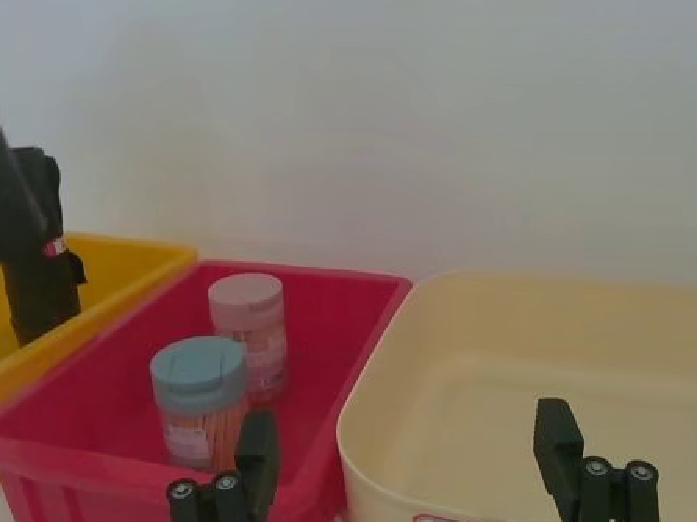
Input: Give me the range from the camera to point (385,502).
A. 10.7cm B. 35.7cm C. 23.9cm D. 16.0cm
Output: C
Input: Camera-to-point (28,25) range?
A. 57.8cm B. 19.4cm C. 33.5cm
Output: A
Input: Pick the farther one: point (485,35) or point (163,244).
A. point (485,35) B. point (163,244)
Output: B
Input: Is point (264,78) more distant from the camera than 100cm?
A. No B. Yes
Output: A
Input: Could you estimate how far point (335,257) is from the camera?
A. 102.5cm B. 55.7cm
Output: B
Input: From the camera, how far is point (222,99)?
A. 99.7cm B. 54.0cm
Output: B
